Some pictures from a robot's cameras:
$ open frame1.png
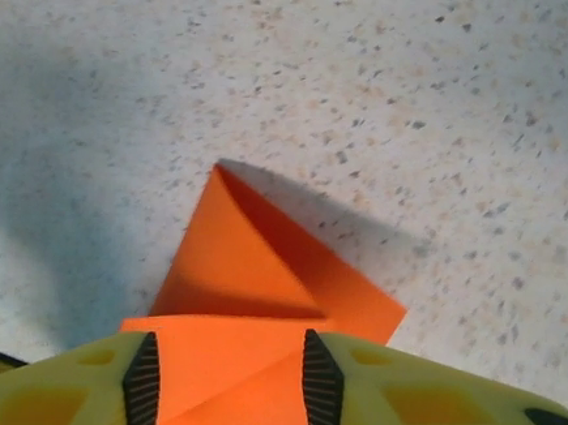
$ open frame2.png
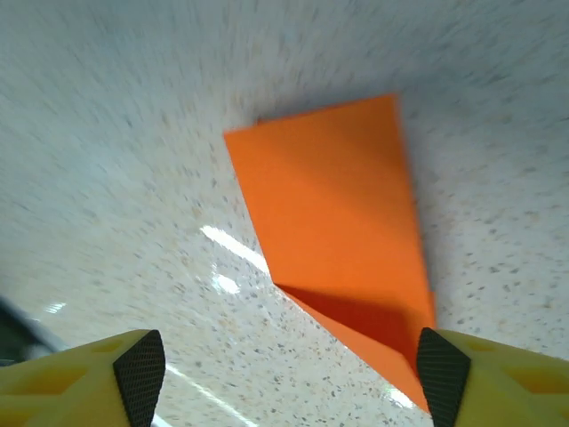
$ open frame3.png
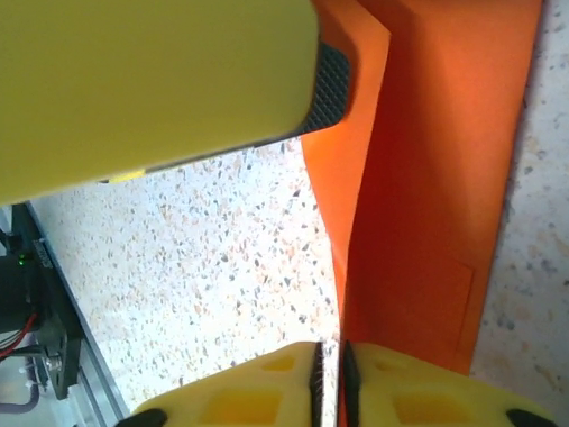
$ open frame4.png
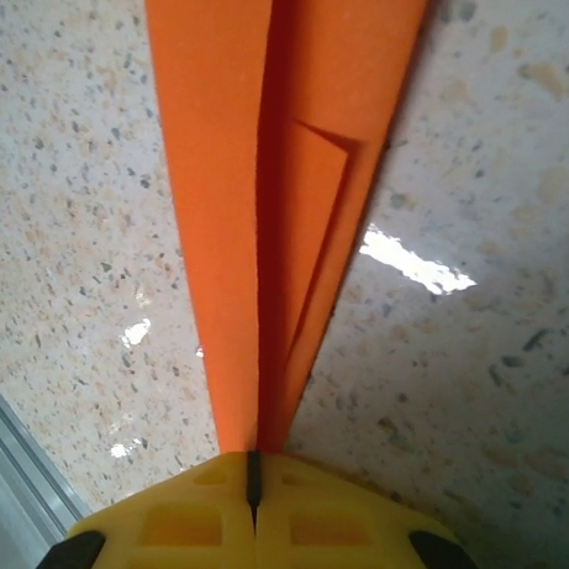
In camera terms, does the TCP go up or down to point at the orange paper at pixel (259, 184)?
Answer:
up
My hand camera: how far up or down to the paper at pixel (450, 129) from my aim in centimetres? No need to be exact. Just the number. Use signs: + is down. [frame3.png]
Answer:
-4
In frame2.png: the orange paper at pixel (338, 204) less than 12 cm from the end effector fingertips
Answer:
yes
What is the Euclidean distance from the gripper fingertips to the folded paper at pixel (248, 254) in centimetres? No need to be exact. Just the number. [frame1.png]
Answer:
10
